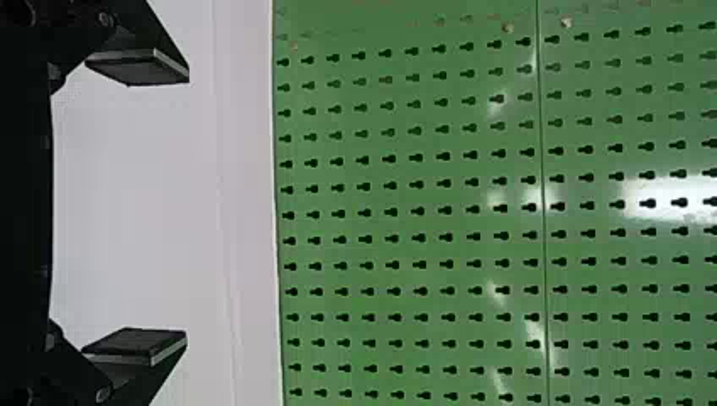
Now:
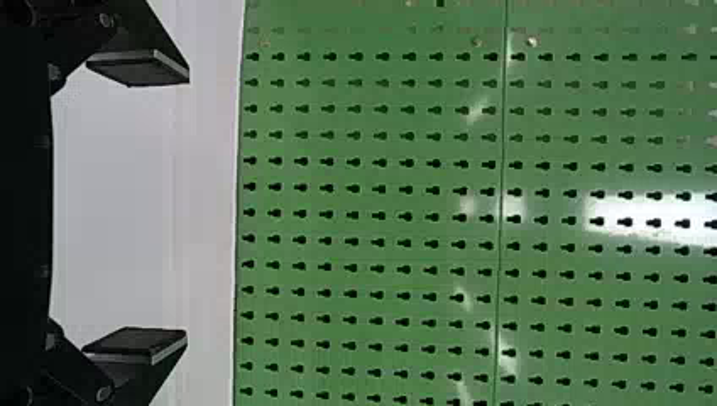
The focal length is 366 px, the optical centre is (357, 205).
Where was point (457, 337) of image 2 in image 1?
[505, 331]
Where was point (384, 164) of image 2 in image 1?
[420, 159]
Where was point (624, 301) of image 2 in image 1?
[684, 286]
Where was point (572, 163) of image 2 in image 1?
[617, 144]
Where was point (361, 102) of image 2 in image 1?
[392, 98]
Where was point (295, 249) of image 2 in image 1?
[335, 249]
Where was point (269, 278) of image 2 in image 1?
[312, 279]
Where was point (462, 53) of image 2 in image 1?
[493, 40]
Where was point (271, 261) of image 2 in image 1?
[313, 262]
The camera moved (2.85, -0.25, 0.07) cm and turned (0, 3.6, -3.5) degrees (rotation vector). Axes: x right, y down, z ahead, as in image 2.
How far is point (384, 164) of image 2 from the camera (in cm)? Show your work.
Same point in image 1: (420, 159)
Lens distortion: small
Without the rotation = (420, 159) rotated by (0, -3.6, 3.5) degrees = (399, 163)
Shift in x = 399 - 384 = 15 px
Pixels from centre = 399 - 357 = 42 px
Depth = (focal length * move right - pixels from centre * move ahead) / shift = (366 * 2.85 - 42 * 0.07) / 15 = (1043.1 - 2.94) / 15 = 1040.16 / 15 = 69.3 cm
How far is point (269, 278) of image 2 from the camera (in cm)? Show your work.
Same point in image 1: (312, 279)
Lens distortion: small
Without the rotation = (312, 279) rotated by (0, -3.6, 3.5) degrees = (284, 276)
Shift in x = 284 - 269 = 15 px
Pixels from centre = 284 - 357 = -73 px
Depth = (focal length * move right - pixels from centre * move ahead) / shift = (366 * 2.85 - (-73) * 0.07) / 15 = (1043.1 - (-5.11)) / 15 = 1048.21 / 15 = 69.9 cm
